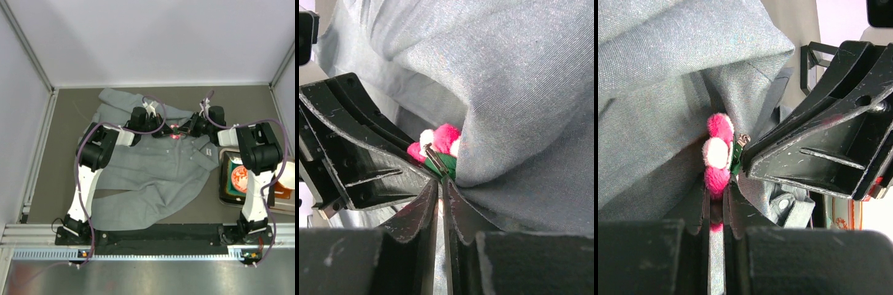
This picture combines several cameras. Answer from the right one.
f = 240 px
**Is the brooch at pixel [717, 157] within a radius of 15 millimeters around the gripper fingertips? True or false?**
False.

